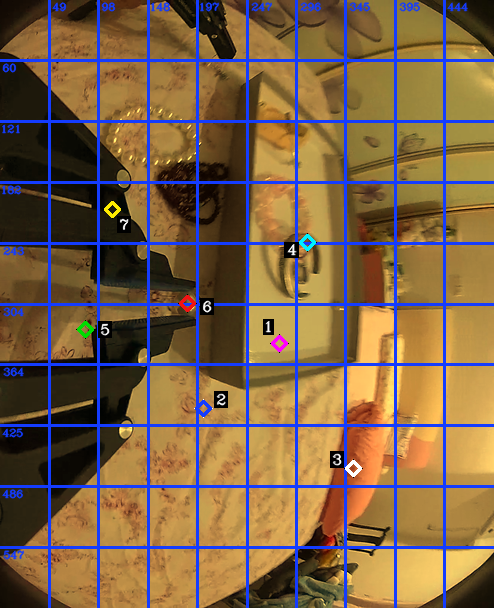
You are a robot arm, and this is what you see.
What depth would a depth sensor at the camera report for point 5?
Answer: Close to 10.5 cm.
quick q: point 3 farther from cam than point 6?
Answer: Yes
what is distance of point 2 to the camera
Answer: Looks like 15.6 cm.
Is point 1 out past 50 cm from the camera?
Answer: No
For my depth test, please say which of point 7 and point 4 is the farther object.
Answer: It would be point 4.
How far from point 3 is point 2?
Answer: They're about 105.9 cm apart.
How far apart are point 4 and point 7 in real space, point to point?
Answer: The distance is about 20.0 cm.
